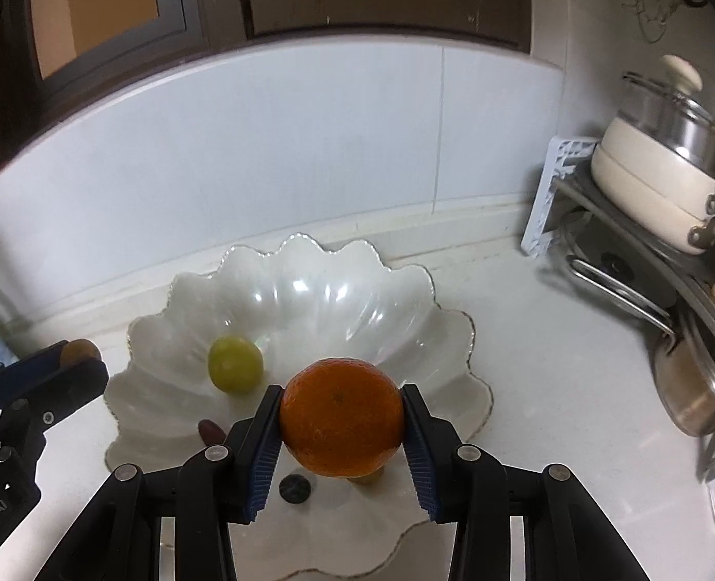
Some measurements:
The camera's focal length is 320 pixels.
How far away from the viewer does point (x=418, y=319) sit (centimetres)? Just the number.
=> 25.6
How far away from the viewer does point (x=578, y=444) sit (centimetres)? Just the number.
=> 20.6
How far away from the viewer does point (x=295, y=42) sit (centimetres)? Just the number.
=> 22.5
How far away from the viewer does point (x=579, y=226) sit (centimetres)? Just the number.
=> 37.1
